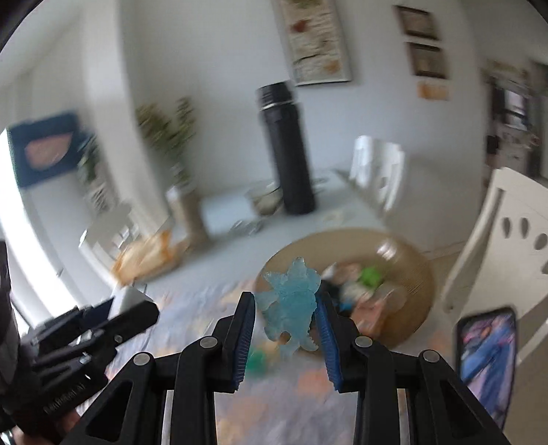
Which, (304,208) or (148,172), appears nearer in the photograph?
(304,208)

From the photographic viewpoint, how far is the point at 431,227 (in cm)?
121.3

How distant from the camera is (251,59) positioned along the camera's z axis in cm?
82.5

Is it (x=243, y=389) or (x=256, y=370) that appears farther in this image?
(x=256, y=370)

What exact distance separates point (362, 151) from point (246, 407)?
0.92 metres

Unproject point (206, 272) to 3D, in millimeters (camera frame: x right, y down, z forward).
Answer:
(-162, 117, 515)

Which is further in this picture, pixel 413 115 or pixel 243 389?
pixel 413 115

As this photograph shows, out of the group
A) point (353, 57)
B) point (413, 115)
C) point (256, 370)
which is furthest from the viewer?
point (413, 115)

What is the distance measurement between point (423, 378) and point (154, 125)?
3.574ft

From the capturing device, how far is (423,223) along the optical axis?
1202mm

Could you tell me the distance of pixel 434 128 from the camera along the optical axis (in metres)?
0.94

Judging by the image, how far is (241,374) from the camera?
0.07 m

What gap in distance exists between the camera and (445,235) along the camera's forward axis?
4.076ft

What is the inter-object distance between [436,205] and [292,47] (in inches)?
46.71

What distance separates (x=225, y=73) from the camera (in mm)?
849

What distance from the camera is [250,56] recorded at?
2.683 ft

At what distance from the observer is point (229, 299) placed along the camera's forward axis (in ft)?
1.35

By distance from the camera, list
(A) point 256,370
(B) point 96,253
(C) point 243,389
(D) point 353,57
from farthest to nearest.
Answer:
(D) point 353,57
(B) point 96,253
(A) point 256,370
(C) point 243,389

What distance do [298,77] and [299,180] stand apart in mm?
589

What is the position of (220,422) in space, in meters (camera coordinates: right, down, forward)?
(-0.072, 0.252, 0.201)

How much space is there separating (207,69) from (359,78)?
0.70 metres

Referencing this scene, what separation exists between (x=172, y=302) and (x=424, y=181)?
131.8 cm

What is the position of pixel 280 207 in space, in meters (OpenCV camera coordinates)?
(0.020, -0.050, 0.735)
